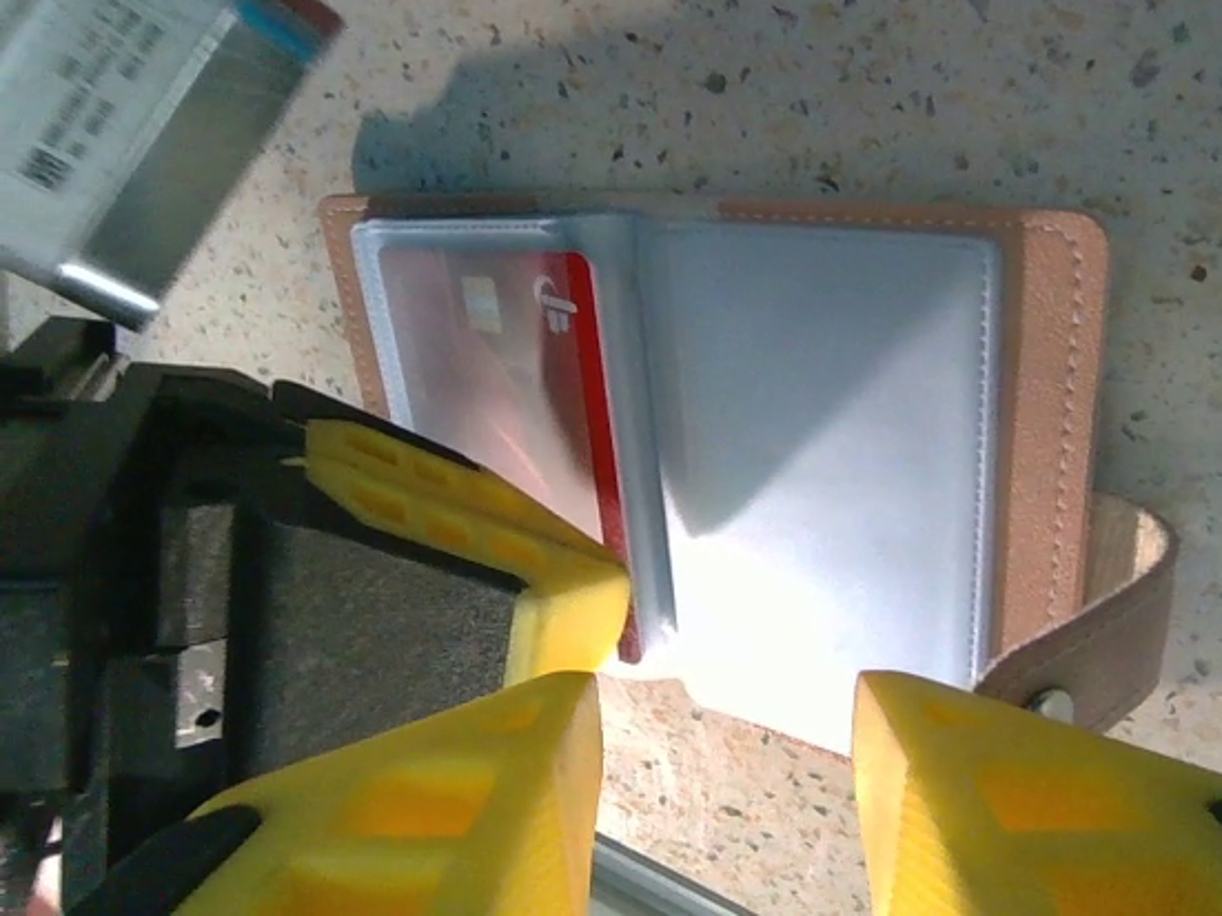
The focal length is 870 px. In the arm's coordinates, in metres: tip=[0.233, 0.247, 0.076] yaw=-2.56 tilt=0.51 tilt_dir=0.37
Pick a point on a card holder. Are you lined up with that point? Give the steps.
Card holder: at (819, 406)
Spot straight below the gripper: (888, 504)
Error right in the picture ~ -0.012 m
Error up in the picture ~ 0.015 m
Picture right, in the arm's axes = (cos(yaw), sin(yaw)) = (cos(-2.56), sin(-2.56)) = (-0.836, -0.549)
Picture up, in the arm's axes = (-sin(yaw), cos(yaw)) = (0.549, -0.836)
Move = error right * picture right + error up * picture up = -0.012 * (-0.836, -0.549) + 0.015 * (0.549, -0.836) = (0.018, -0.006) m
New position = tip + move = (0.233, 0.247) + (0.018, -0.006) = (0.251, 0.241) m
Length of the move = sqrt(0.018**2 + (-0.006)**2) = 0.019 m
Lined up (within 0.02 m)? 0.019 < 0.02, so yes
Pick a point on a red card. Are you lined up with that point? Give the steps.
Red card: at (579, 360)
Spot straight below the gripper: (888, 504)
Error right in the picture ~ -0.058 m
Error up in the picture ~ 0.017 m
Picture right, in the arm's axes = (cos(yaw), sin(yaw)) = (cos(-2.56), sin(-2.56)) = (-0.836, -0.549)
Picture up, in the arm's axes = (-sin(yaw), cos(yaw)) = (0.549, -0.836)
Move = error right * picture right + error up * picture up = -0.058 * (-0.836, -0.549) + 0.017 * (0.549, -0.836) = (0.058, 0.018) m
New position = tip + move = (0.233, 0.247) + (0.058, 0.018) = (0.291, 0.265) m
Length of the move = sqrt(0.058**2 + 0.018**2) = 0.061 m
Lined up (within 0.02 m)? 0.061 >= 0.02, so no
